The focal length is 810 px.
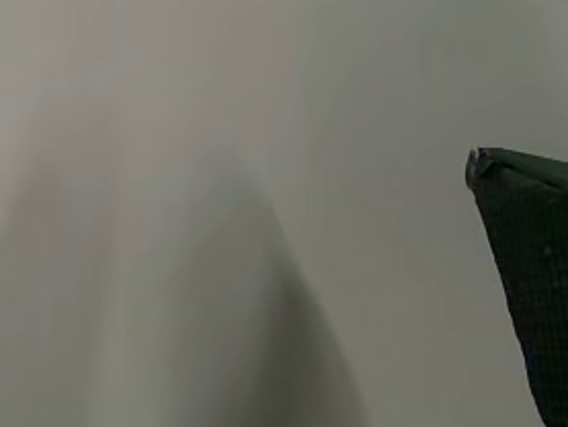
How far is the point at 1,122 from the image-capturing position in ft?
0.46

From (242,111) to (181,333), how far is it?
0.164 ft

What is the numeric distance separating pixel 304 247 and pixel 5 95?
0.06 m

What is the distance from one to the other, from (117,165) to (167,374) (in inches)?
1.57

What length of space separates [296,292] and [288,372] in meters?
0.01

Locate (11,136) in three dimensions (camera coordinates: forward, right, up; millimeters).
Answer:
(140, -49, 14)

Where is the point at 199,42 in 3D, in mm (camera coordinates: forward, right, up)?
(168, -18, 36)

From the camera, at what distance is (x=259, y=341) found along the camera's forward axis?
5.18 inches

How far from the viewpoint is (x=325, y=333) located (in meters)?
0.14

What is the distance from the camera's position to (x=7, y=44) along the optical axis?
153 mm

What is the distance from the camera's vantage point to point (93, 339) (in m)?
0.12

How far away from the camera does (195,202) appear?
0.14m

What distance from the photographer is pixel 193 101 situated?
15.7 cm

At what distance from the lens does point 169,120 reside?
152 mm

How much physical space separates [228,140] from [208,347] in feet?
0.14

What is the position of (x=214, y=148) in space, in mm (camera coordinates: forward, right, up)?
(151, -13, 12)

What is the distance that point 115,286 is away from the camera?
0.13 meters
